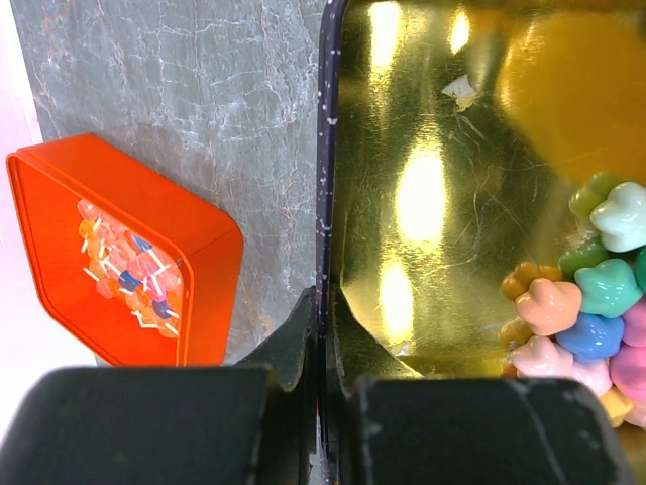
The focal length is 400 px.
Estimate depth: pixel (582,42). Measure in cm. ~13.9 cm
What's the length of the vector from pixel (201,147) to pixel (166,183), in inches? ~1.9 in
